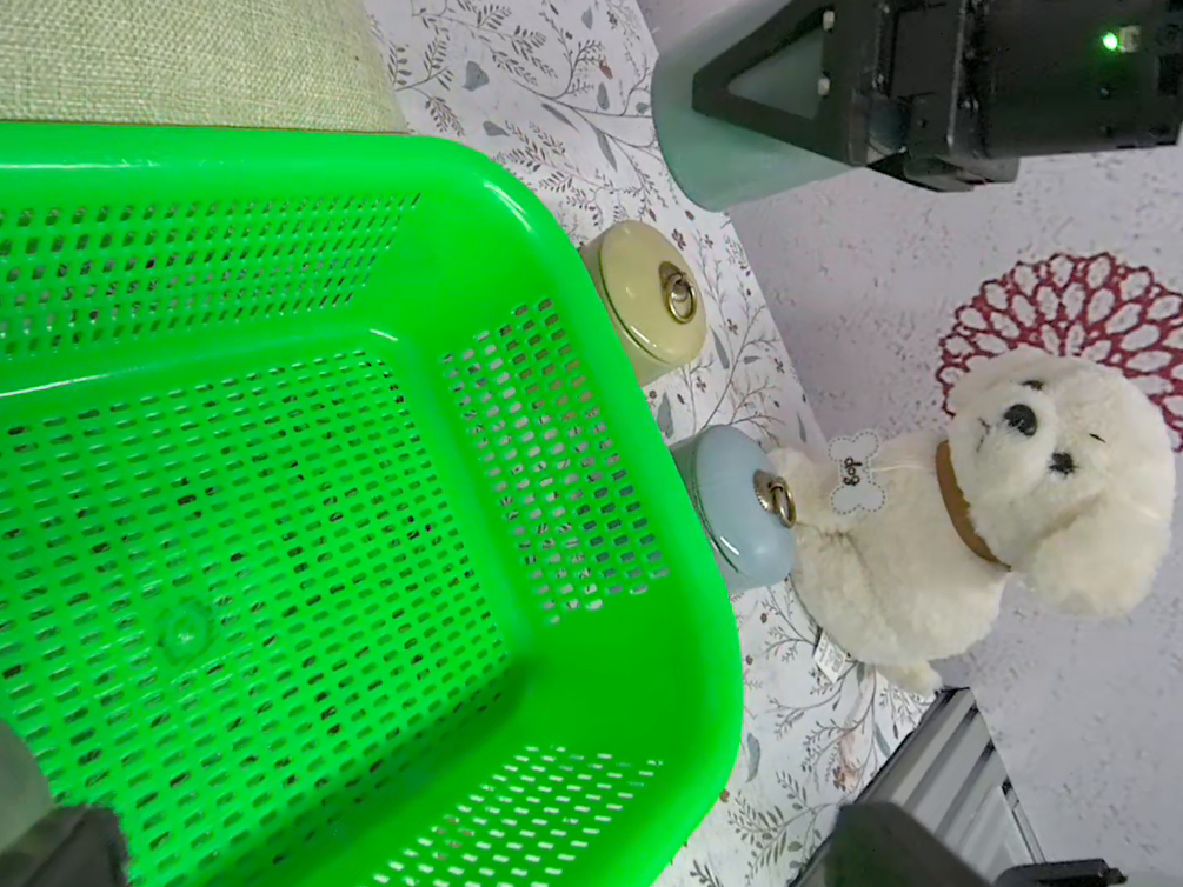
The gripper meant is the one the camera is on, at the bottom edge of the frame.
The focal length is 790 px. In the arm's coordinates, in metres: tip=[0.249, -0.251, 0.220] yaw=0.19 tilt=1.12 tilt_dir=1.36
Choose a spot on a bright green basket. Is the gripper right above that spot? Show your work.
Bright green basket: pixel (170, 438)
Spot straight below the gripper: (55, 860)
Gap right in the picture ≈ 0.008 m
Gap up in the picture ≈ 0.136 m
Picture right, in the arm's axes = (cos(yaw), sin(yaw)) = (cos(0.19), sin(0.19)) = (0.982, 0.189)
Picture up, in the arm's axes = (-sin(yaw), cos(yaw)) = (-0.189, 0.982)
Move = gap right × picture right + gap up × picture up = 0.008 × (0.982, 0.189) + 0.136 × (-0.189, 0.982) = (-0.018, 0.135) m
New position = tip + move = (0.249, -0.251) + (-0.018, 0.135) = (0.231, -0.116) m
Length of the move = √((-0.018)² + 0.135²) = 0.136 m
Lined up (within 0.02 m)? 0.136 ≥ 0.02, so no
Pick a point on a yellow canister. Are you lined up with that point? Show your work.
Yellow canister: pixel (640, 275)
Spot straight below the gripper: (55, 860)
Gap right in the picture ≈ 0.194 m
Gap up in the picture ≈ 0.246 m
Picture right, in the arm's axes = (cos(yaw), sin(yaw)) = (cos(0.19), sin(0.19)) = (0.982, 0.189)
Picture up, in the arm's axes = (-sin(yaw), cos(yaw)) = (-0.189, 0.982)
Move = gap right × picture right + gap up × picture up = 0.194 × (0.982, 0.189) + 0.246 × (-0.189, 0.982) = (0.144, 0.278) m
New position = tip + move = (0.249, -0.251) + (0.144, 0.278) = (0.393, 0.027) m
Length of the move = √(0.144² + 0.278²) = 0.313 m
Lined up (within 0.02 m)? 0.313 ≥ 0.02, so no
